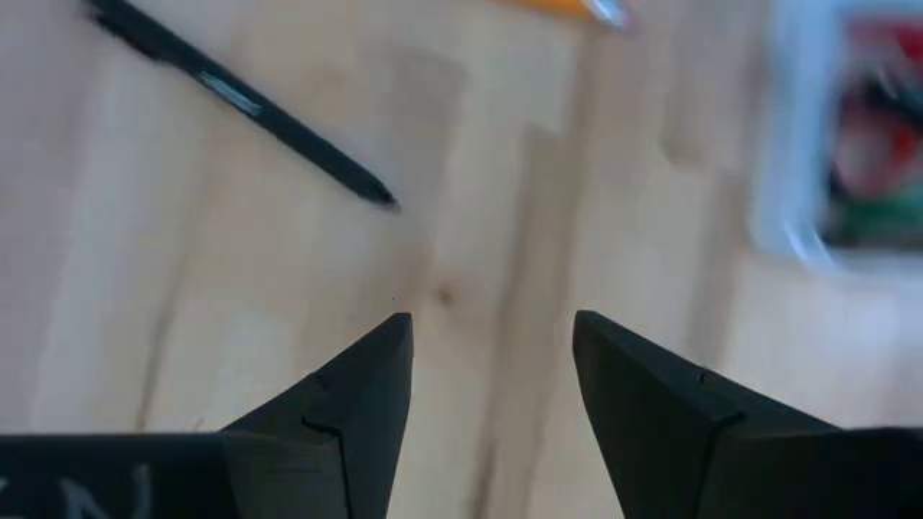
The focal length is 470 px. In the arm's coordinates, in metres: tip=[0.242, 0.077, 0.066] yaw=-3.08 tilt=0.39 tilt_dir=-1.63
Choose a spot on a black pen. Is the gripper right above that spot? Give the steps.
Black pen: pixel (296, 131)
Where the gripper would land: (475, 311)
Offset right in the image ≈ -0.069 m
Offset up in the image ≈ 0.068 m
Image right, in the arm's axes = (cos(yaw), sin(yaw)) = (cos(-3.08), sin(-3.08)) = (-0.998, -0.062)
Image up, in the arm's axes = (-sin(yaw), cos(yaw)) = (0.062, -0.998)
Move = offset right × image right + offset up × image up = -0.069 × (-0.998, -0.062) + 0.068 × (0.062, -0.998) = (0.073, -0.064) m
New position = tip + move = (0.242, 0.077) + (0.073, -0.064) = (0.315, 0.013) m
Length of the move = √(0.073² + (-0.064)²) = 0.097 m
Lined up (within 0.02 m)? 0.097 ≥ 0.02, so no
